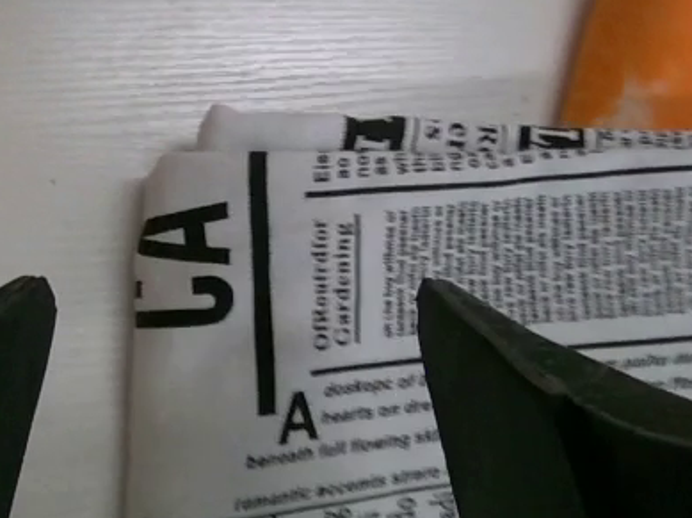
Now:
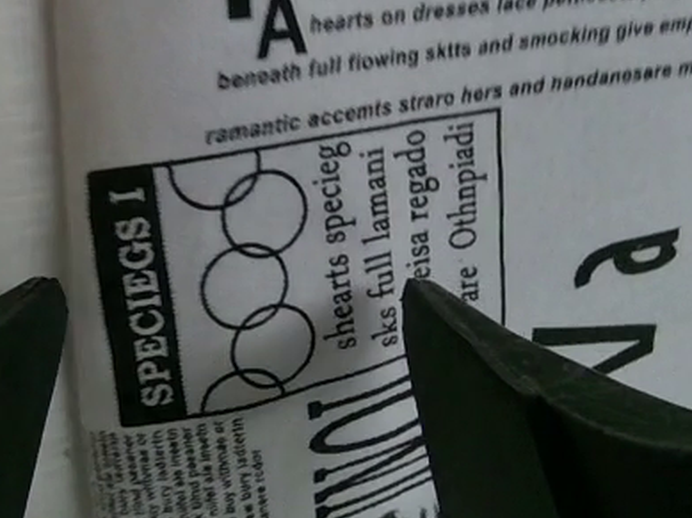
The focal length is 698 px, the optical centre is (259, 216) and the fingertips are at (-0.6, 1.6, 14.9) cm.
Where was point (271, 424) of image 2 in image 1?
out of view
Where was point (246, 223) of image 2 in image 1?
out of view
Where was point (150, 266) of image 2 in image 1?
out of view
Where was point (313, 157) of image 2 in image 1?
out of view
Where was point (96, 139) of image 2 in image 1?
[152, 497]
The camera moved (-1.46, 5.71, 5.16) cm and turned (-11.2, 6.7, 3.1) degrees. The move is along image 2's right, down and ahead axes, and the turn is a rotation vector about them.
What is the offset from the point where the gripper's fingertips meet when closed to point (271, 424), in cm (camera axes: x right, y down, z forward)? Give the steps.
Match in image 1: out of view, so can't triangulate
Depth by eye ≈ 16.0 cm
Right of the camera = (x - centre x) · depth / focal length = (271 - 259) · 16.0 / 698 = 0.3 cm
Down from the camera = (y - centre y) · depth / focal length = (424 - 216) · 16.0 / 698 = 4.8 cm
Offset = (right, down, depth) - fingertips = (0.3, 4.8, 16.0) - (-0.6, 1.6, 14.9) = (0.9, 3.2, 1.1) cm
Between the fingers? no
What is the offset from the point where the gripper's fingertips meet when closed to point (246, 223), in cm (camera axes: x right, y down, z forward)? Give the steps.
Match in image 1: out of view, so can't triangulate
Depth by eye ≈ 15.0 cm
Right of the camera = (x - centre x) · depth / focal length = (246 - 259) · 15.0 / 698 = -0.3 cm
Down from the camera = (y - centre y) · depth / focal length = (223 - 216) · 15.0 / 698 = 0.2 cm
Offset = (right, down, depth) - fingertips = (-0.3, 0.2, 15.0) - (-0.6, 1.6, 14.9) = (0.3, -1.4, 0.1) cm
Between the fingers? maybe
